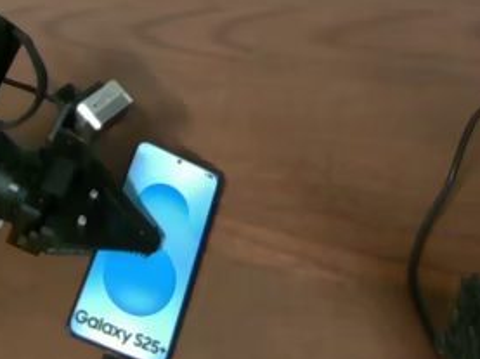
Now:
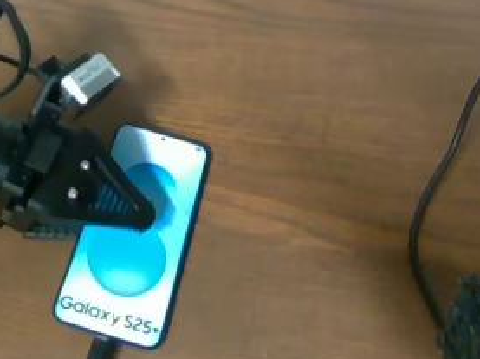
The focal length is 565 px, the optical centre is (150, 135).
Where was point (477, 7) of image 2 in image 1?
[472, 51]
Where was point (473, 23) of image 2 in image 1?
[469, 66]
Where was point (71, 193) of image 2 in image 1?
[81, 220]
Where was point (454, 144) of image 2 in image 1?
[452, 180]
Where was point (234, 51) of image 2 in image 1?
[242, 91]
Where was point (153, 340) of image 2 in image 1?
out of view
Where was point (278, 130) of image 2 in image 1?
[283, 166]
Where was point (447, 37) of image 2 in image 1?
[444, 79]
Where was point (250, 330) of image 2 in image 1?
[256, 356]
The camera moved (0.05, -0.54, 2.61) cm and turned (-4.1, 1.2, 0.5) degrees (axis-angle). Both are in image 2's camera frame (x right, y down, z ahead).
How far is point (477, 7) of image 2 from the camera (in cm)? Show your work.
Same point in image 1: (472, 51)
Lens distortion: small
Corrected for the turn = (472, 51) rotated by (4.1, -1.2, -0.5) degrees = (460, 8)
Disparity in x = 460 - 477 = -17 px
Pixels from centre = 460 - 150 = 310 px
Depth = (focal length * move right - pixels from centre * move ahead) / disparity = (565 * 0.05 - 310 * 2.61) / (-17) = (28.25 - 809.1) / (-17) = -780.85 / (-17) = 45.9 cm
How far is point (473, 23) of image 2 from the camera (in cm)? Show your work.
Same point in image 1: (469, 66)
Lens distortion: small
Corrected for the turn = (469, 66) rotated by (4.1, -1.2, -0.5) degrees = (456, 23)
Disparity in x = 456 - 473 = -17 px
Pixels from centre = 456 - 150 = 306 px
Depth = (focal length * move right - pixels from centre * move ahead) / disparity = (565 * 0.05 - 306 * 2.61) / (-17) = (28.25 - 798.66) / (-17) = -770.41 / (-17) = 45.3 cm
